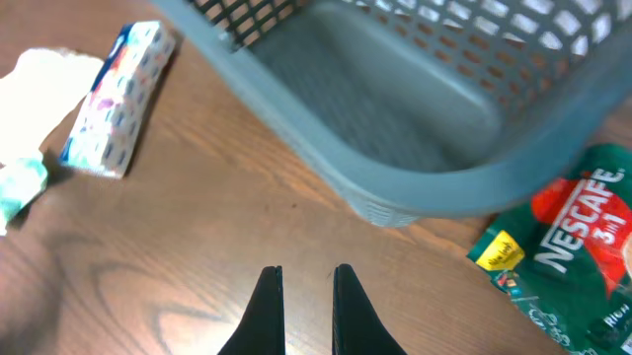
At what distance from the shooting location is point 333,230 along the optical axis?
414 mm

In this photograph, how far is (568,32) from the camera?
28.8cm

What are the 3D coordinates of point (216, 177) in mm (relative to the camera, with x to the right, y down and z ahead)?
(-141, 3, 468)

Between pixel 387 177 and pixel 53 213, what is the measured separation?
1.823ft

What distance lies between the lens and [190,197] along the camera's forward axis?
46.2 cm

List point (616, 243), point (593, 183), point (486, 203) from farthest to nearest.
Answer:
1. point (593, 183)
2. point (616, 243)
3. point (486, 203)

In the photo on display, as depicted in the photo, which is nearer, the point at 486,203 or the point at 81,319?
the point at 486,203

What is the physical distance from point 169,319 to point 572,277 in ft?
1.461

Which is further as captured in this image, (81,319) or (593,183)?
(81,319)

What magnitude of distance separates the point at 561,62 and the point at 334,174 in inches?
11.56

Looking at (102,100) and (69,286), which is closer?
(69,286)

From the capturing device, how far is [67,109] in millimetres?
559

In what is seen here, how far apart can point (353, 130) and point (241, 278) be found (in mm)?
241

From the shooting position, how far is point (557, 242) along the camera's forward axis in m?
0.313

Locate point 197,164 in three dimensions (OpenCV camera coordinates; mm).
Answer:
(-173, -18, 482)

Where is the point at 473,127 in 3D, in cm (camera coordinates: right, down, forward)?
(20.3, -6.1, 40.3)

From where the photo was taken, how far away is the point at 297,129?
0.153 metres

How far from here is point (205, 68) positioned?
0.552m

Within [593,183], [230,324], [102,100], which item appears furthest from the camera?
[102,100]

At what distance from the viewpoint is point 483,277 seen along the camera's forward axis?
1.207 ft

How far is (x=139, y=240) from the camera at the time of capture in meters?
0.449

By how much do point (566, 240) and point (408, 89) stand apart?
25.2 cm

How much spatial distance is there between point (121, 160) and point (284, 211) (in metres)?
0.265
